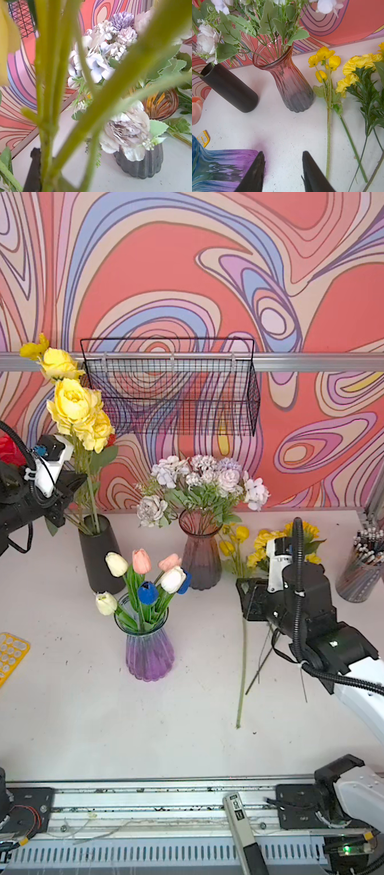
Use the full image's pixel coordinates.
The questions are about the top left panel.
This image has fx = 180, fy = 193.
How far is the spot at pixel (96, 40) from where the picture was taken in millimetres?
Approx. 262 mm

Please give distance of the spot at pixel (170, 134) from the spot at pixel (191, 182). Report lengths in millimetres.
Approx. 101 mm

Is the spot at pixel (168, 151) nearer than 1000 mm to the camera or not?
Yes

